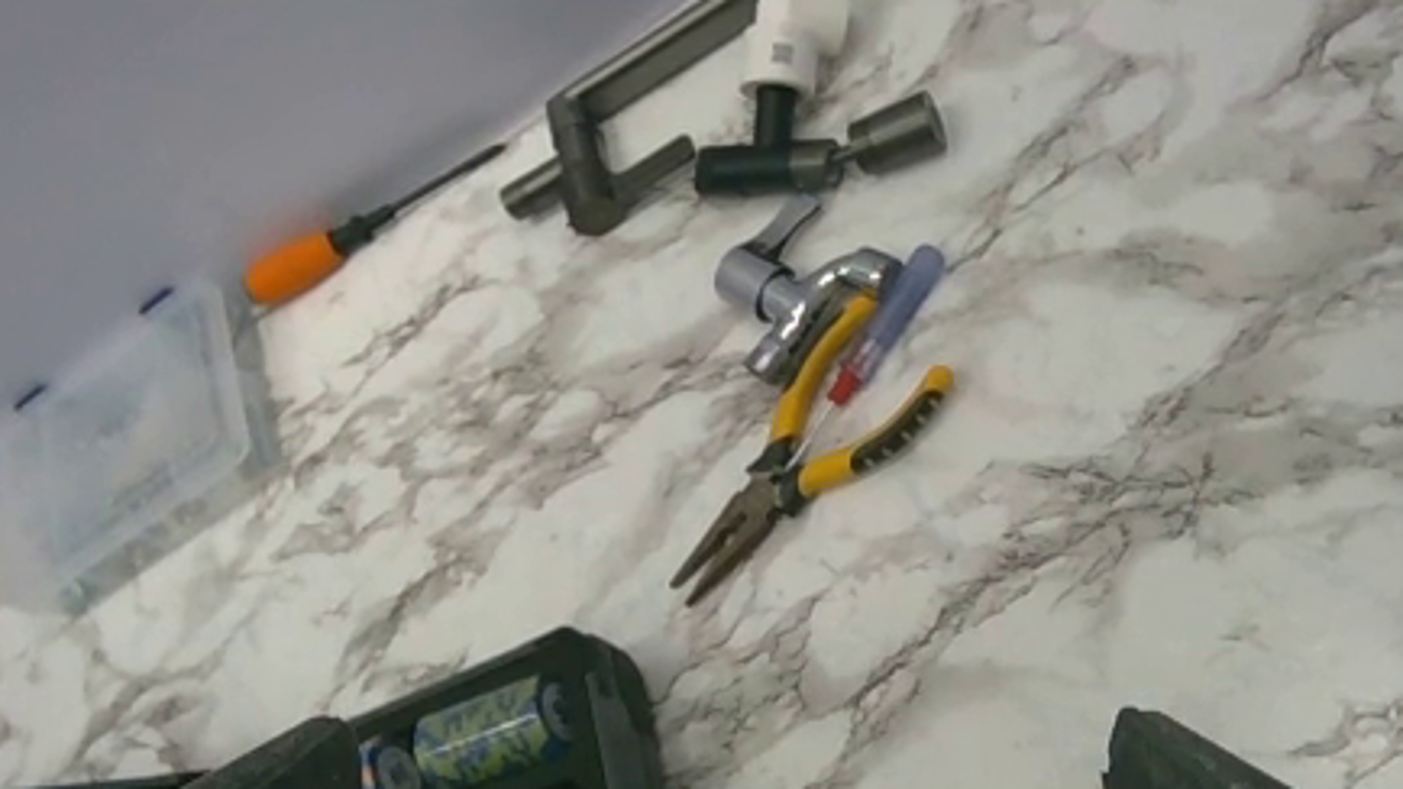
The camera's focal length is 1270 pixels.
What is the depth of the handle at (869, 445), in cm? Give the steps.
Real span ≈ 8.6 cm
Opposite edges: (804, 496), (955, 380)
Apparent span = √((955 - 804)² + (496 - 380)²) = 190 px
Distance from the camera = focal length · real span / apparent span = 1270 · 8.6 / 190 = 57.5 cm
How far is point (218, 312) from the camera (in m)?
0.764
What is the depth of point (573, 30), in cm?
71.1
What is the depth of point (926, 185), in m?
0.606
